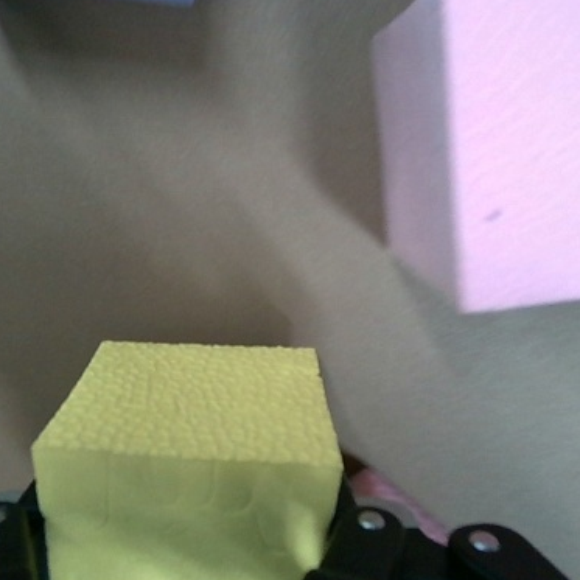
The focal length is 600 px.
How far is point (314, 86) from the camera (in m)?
0.17
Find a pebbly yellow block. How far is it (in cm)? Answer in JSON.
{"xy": [188, 462], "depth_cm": 11.2}
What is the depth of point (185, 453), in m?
0.11
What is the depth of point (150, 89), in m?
0.17
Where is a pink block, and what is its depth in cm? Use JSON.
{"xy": [554, 86], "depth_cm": 10.3}
